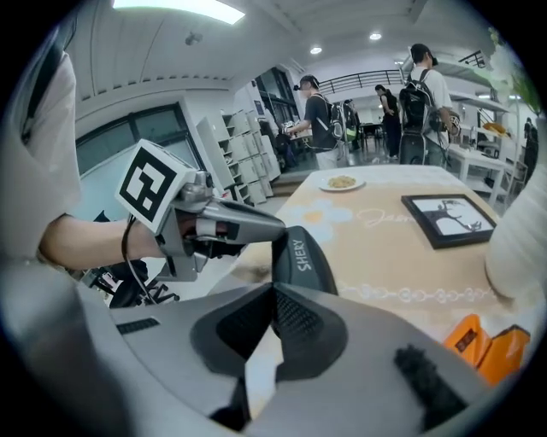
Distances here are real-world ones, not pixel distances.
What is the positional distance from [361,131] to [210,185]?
4.554 m

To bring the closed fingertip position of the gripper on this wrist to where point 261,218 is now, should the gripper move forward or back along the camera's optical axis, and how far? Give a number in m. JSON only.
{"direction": "forward", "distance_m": 0.048}

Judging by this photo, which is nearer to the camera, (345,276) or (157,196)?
(157,196)

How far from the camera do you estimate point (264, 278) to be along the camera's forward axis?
7.60 inches

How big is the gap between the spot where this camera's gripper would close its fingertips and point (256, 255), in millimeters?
142

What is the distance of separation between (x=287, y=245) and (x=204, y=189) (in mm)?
123

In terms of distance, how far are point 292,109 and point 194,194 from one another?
5.758 metres

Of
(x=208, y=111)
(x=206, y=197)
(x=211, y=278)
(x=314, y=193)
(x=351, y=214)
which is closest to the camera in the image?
(x=206, y=197)

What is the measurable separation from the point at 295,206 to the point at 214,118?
7.665 feet

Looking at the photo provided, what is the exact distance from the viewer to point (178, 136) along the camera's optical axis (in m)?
1.832

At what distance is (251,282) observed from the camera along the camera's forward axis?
0.195m

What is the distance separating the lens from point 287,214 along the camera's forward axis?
0.339 metres

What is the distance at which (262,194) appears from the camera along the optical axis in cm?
252.6

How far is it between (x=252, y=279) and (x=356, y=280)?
0.508 ft

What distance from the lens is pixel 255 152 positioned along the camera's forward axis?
2.224m

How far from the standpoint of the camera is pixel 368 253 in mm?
167

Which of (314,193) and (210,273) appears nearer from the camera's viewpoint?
(314,193)

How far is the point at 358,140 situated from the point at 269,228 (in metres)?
4.457

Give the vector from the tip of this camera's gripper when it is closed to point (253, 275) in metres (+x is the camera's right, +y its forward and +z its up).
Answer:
(-0.031, 0.099, -0.040)

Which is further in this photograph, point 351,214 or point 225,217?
point 351,214

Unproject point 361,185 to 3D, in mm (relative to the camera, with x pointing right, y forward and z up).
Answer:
(260, 344, 106)

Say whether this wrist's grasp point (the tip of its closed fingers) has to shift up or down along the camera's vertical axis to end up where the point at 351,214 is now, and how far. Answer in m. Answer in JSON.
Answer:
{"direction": "up", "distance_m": 0.065}

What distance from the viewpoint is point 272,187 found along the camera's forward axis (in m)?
2.806

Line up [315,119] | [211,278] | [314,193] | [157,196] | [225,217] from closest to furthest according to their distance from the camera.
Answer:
[157,196] → [225,217] → [314,193] → [315,119] → [211,278]

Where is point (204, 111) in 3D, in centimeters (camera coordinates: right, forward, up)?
(-135.1, 183.2, 207.7)

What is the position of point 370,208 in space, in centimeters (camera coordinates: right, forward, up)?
(20.9, 24.7, 2.6)

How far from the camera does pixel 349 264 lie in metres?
0.166
